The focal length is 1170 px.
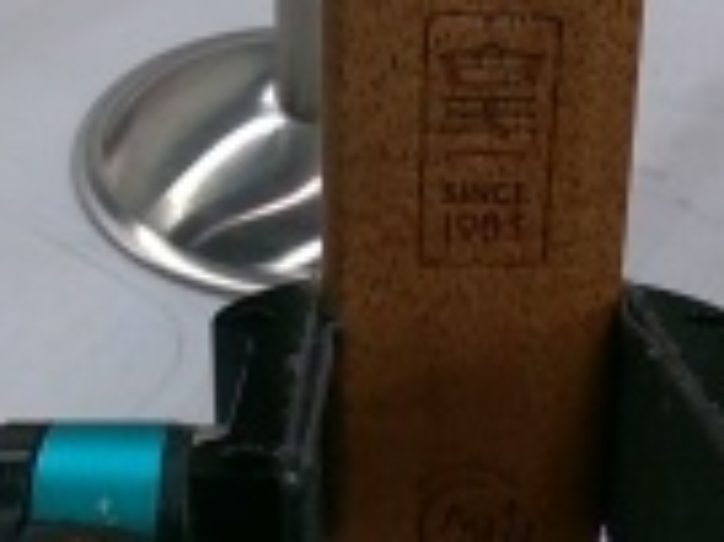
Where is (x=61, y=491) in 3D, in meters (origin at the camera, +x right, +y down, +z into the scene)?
(-0.021, 0.015, 0.079)

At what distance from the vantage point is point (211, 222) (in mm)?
356

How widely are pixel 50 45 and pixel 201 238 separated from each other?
0.131 m

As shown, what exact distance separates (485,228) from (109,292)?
0.268 meters

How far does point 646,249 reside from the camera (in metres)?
0.363

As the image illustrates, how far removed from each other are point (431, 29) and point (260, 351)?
26 millimetres

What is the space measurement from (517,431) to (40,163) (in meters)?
0.319

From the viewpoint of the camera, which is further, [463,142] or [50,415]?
[50,415]

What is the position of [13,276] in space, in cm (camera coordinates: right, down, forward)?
(-10.3, 0.2, 34.2)

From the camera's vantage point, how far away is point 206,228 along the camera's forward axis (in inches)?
13.97

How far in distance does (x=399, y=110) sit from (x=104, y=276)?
0.272 meters

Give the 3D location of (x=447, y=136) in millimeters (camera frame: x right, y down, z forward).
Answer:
(6, -9, 83)

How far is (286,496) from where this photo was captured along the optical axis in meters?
0.069

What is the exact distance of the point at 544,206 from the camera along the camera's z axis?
0.084 meters

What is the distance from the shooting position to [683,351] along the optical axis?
8.0 centimetres

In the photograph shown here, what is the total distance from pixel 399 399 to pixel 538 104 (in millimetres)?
25

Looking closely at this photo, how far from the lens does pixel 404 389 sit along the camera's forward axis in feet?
0.291

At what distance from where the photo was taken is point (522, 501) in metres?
0.092

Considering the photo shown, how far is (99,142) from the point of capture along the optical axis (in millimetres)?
385
